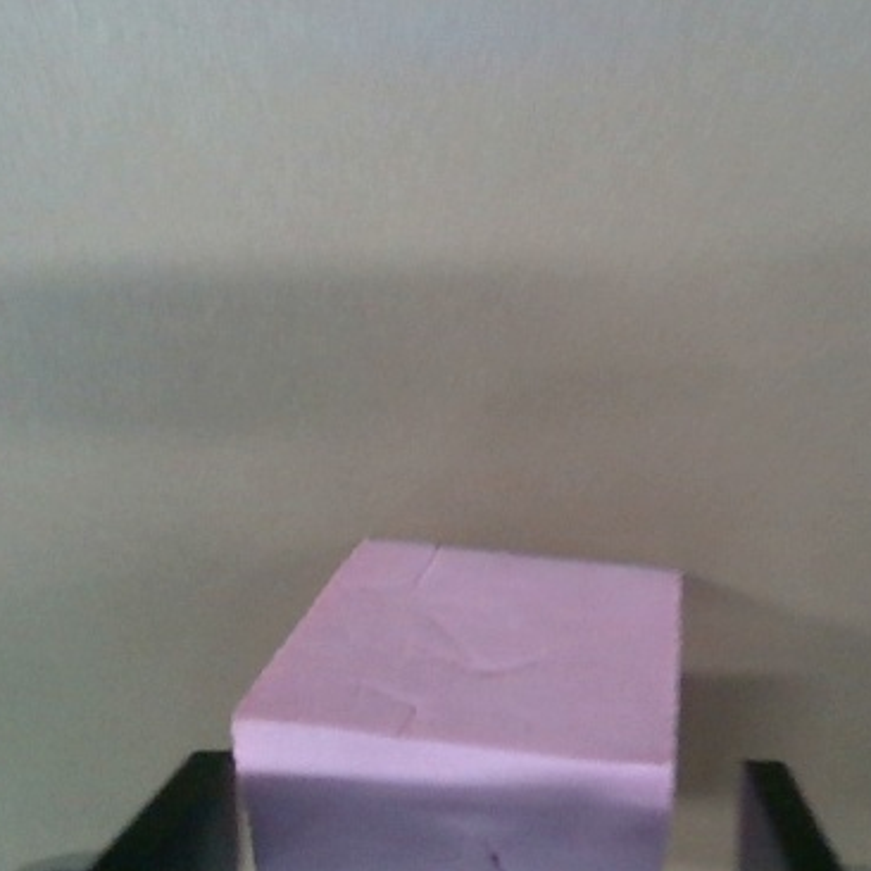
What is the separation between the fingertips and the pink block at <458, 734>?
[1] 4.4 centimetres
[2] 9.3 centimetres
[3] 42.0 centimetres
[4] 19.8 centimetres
[1] 4.4 centimetres
